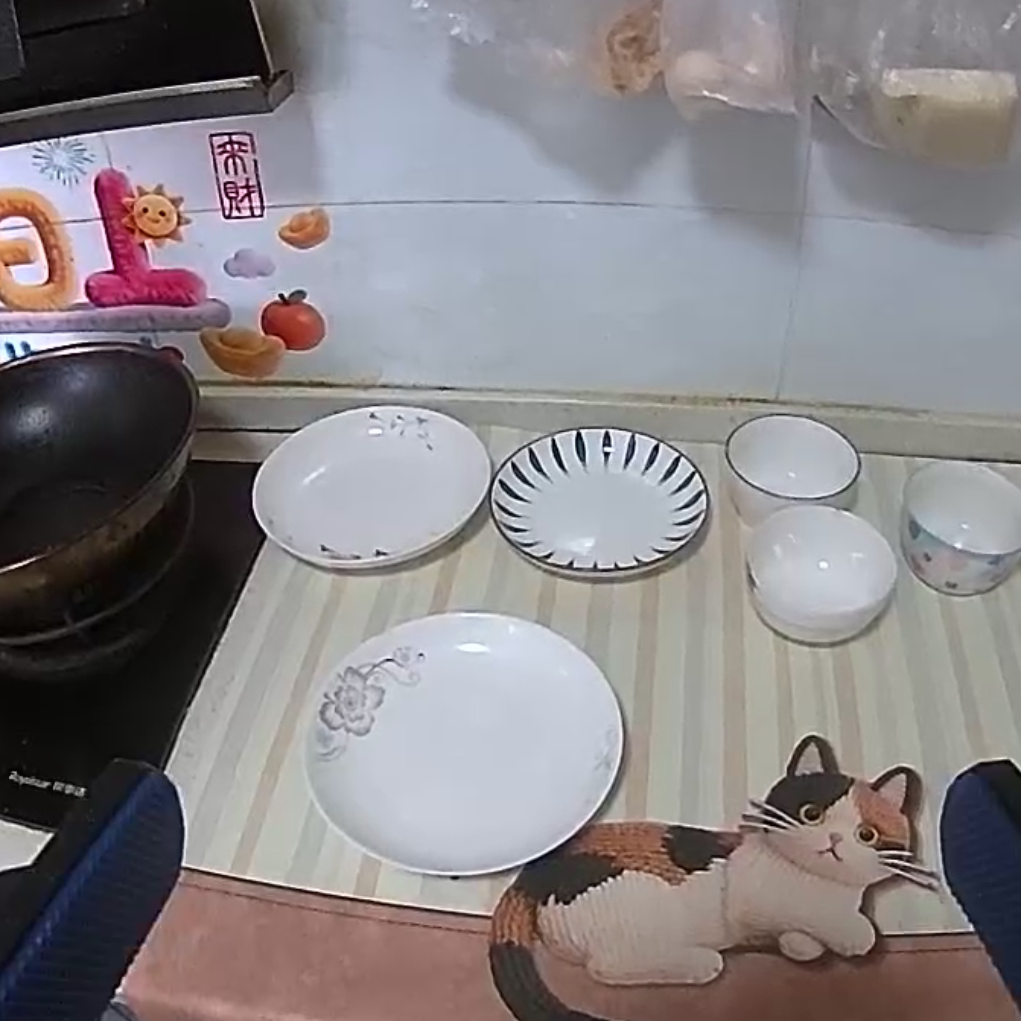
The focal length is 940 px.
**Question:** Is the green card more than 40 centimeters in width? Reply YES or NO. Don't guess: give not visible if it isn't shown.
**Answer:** not visible

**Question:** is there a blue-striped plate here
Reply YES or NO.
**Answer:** YES

